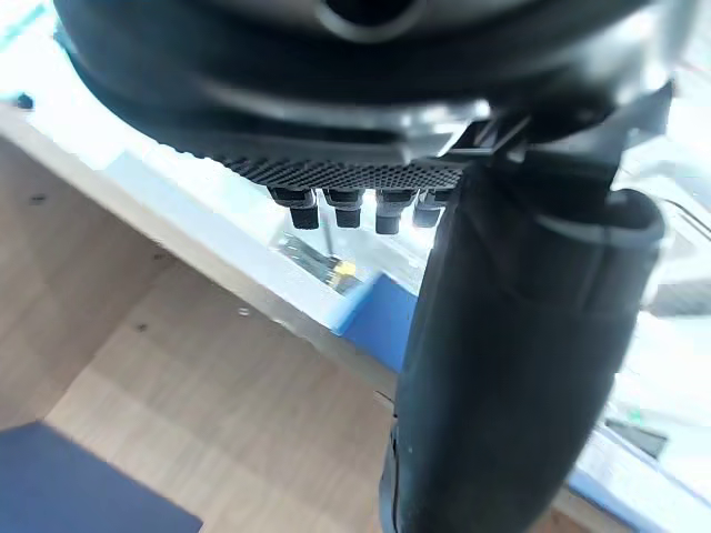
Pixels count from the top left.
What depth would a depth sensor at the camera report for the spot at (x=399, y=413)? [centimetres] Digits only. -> 8.0
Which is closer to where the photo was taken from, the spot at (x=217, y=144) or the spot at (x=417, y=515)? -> spot at (x=217, y=144)
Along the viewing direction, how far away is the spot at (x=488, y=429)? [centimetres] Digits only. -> 6.0
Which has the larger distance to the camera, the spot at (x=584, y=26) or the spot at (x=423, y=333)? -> spot at (x=423, y=333)
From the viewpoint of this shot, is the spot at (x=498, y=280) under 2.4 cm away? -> No.
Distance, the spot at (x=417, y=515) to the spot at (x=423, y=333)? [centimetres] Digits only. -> 4.3
